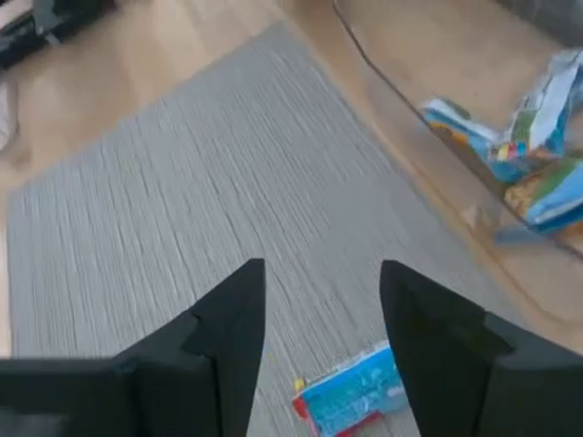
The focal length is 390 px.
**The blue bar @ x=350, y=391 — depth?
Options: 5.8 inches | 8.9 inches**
8.9 inches

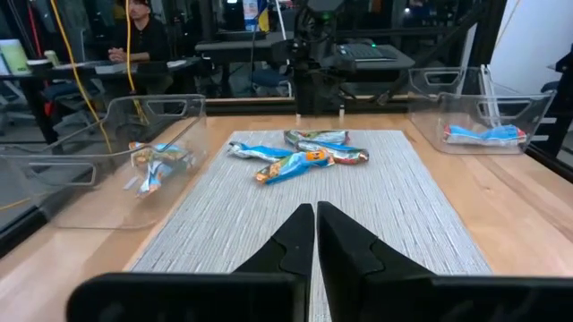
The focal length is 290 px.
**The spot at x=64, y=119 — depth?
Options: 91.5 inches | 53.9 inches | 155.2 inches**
91.5 inches

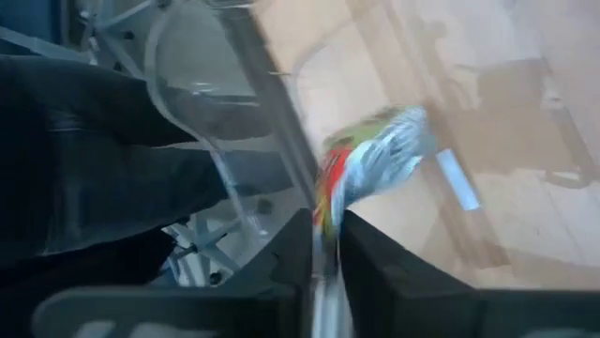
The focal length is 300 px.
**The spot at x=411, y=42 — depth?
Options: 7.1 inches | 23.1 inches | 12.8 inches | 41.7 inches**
7.1 inches

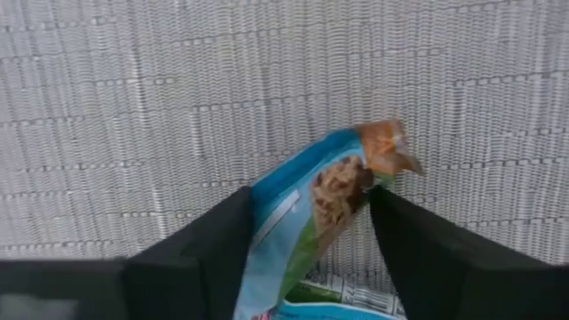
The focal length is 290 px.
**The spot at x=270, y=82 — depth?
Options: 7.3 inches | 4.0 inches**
4.0 inches

